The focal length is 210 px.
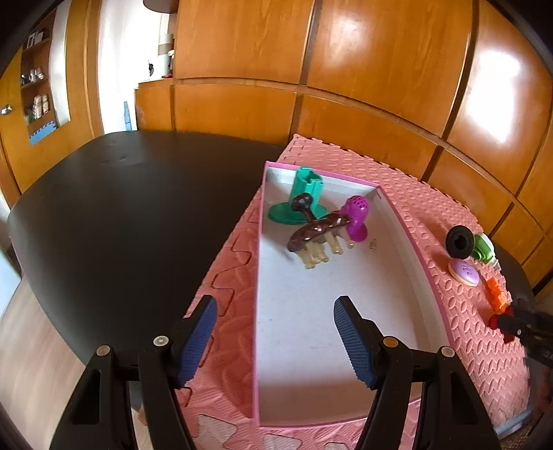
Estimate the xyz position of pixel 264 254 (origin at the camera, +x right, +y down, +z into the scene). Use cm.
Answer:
(-1.0, 1.2, 21.0)

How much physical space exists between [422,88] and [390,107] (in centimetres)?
10.7

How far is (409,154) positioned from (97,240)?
663 millimetres

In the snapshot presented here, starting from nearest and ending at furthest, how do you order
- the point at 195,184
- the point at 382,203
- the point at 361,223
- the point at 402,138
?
the point at 361,223 < the point at 382,203 < the point at 195,184 < the point at 402,138

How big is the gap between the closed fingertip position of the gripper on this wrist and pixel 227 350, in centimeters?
6.0

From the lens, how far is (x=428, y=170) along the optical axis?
1.443 ft

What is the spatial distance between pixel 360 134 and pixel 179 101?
1.706 feet

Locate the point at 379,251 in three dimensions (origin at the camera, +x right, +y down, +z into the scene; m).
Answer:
(0.129, 0.011, 0.240)

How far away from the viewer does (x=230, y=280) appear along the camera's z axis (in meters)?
0.19

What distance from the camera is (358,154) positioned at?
467 mm

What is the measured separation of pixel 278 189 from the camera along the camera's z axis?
291 mm

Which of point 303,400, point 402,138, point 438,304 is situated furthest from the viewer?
point 402,138

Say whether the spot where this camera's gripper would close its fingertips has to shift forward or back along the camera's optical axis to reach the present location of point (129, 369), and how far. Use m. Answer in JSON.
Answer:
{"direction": "back", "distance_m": 0.074}

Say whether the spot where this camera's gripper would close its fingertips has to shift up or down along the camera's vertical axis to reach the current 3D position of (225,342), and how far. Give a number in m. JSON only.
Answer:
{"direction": "down", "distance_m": 0.042}

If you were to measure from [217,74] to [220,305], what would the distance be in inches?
21.97

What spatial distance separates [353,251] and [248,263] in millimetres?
120

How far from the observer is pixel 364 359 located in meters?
0.07

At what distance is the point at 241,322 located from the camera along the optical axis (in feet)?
0.53

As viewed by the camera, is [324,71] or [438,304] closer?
[438,304]

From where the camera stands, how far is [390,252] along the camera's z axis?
0.24 meters

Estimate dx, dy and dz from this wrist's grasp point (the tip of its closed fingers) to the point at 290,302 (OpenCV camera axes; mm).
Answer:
(14, 17, 48)

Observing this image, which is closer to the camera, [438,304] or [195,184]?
[438,304]

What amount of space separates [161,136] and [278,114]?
1.109ft

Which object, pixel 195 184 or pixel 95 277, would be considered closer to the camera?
pixel 95 277

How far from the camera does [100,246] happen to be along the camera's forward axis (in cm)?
21.3

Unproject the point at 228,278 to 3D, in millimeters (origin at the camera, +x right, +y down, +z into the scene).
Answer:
(-42, 33, 187)

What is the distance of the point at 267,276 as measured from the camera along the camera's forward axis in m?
0.19
